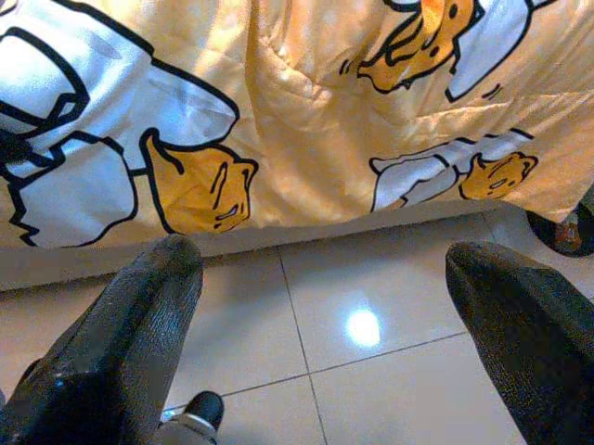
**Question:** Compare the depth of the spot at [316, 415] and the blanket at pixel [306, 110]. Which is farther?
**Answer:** the spot at [316, 415]

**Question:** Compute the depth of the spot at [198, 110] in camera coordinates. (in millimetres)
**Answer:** 319mm

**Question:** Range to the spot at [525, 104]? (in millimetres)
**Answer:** 476mm

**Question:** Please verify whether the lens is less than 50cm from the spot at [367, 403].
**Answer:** no

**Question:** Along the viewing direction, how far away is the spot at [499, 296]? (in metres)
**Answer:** 0.079m

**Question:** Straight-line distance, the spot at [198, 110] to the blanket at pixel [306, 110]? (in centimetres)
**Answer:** 11.8cm

